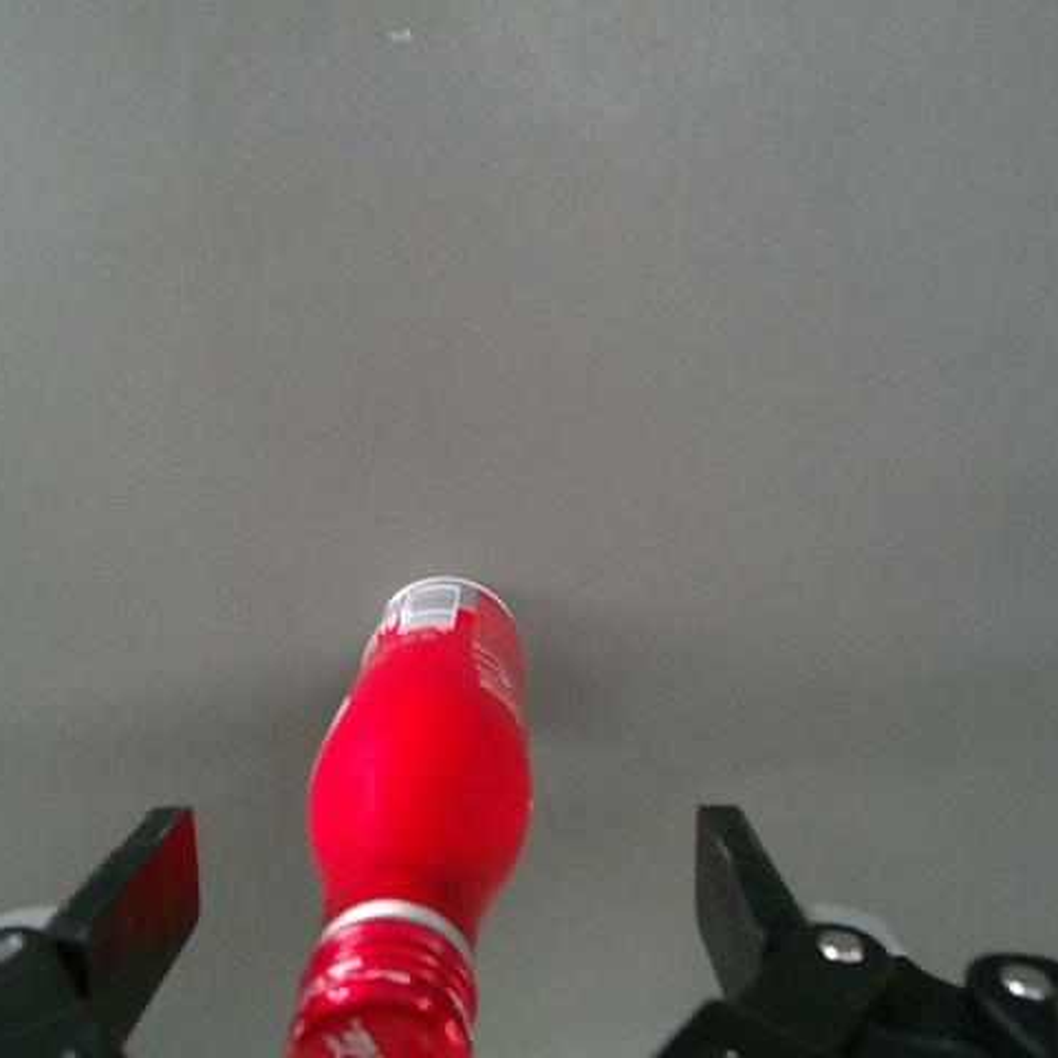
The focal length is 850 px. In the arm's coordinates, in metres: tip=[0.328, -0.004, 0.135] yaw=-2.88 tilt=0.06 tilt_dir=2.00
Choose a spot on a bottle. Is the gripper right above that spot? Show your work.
Bottle: at (419, 792)
Spot straight below the gripper: (441, 784)
Gap right in the image ≈ -0.004 m
Gap up in the image ≈ -0.001 m
Image right, in the arm's axes = (cos(yaw), sin(yaw)) = (cos(-2.88), sin(-2.88)) = (-0.966, -0.259)
Image up, in the arm's axes = (-sin(yaw), cos(yaw)) = (0.259, -0.966)
Move = gap right × image right + gap up × image up = -0.004 × (-0.966, -0.259) + (-0.001) × (0.259, -0.966) = (0.004, 0.002) m
Goal = tip + move = (0.328, -0.004) + (0.004, 0.002) = (0.332, -0.002) m
Distance to move = √(0.004² + 0.002²) = 0.004 m
Lined up (within 0.02 m)? 0.004 < 0.02, so yes
